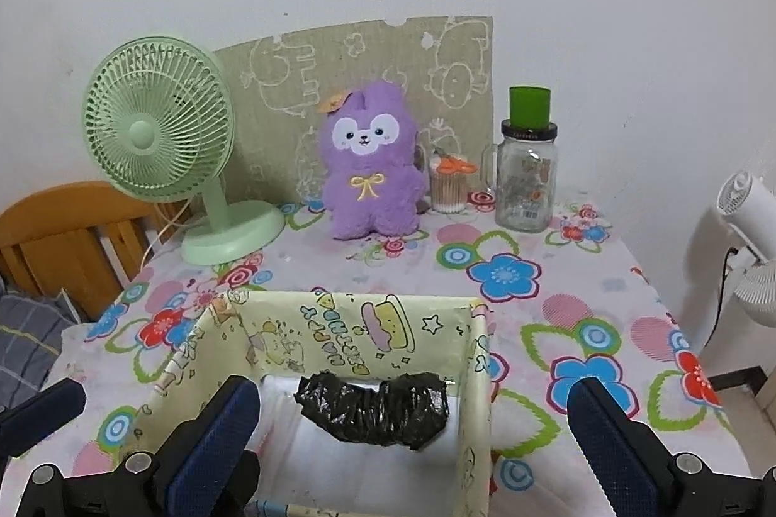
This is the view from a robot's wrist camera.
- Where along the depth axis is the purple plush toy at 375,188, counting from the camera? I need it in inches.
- Close to 18.8 inches.
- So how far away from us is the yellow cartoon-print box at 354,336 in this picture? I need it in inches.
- Estimated at 10.5 inches.
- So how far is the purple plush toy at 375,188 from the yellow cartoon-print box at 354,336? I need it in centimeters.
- About 26.0 centimeters, straight-line.
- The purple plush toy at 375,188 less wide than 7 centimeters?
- No.
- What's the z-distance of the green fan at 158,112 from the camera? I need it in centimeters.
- Somewhere near 32.7 centimeters.
